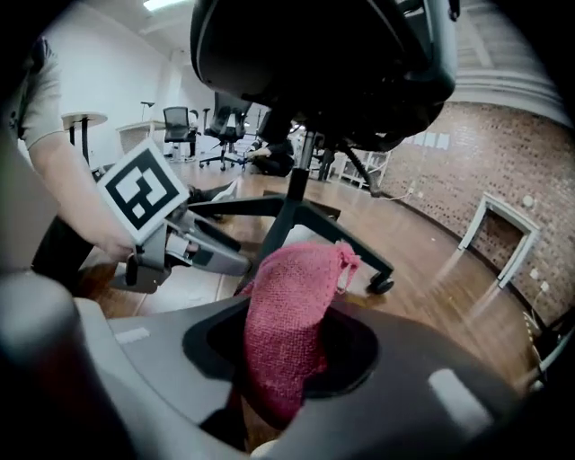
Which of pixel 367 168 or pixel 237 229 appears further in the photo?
pixel 367 168

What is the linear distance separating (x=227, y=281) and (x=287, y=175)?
1.955m

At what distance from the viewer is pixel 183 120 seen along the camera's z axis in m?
1.631

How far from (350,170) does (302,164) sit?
443.5cm

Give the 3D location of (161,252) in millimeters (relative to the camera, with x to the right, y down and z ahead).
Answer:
(-131, 26, 114)

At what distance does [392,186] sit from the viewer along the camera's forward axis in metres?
2.579

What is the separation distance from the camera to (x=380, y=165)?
9.156 ft

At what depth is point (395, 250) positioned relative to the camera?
0.613 meters

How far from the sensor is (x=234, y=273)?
187mm

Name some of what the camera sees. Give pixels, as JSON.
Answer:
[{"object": "pink-red cloth", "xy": [292, 305]}]

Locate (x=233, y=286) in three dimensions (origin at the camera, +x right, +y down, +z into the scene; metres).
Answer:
(-0.122, 0.141, 0.298)

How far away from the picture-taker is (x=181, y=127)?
1.686 meters

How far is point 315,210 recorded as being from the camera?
1.213 feet

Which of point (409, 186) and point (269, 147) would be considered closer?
point (269, 147)

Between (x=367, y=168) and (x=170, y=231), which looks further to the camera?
(x=367, y=168)

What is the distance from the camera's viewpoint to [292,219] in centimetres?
33.1

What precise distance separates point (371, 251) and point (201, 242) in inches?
15.03

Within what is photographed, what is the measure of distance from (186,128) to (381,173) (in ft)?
13.955
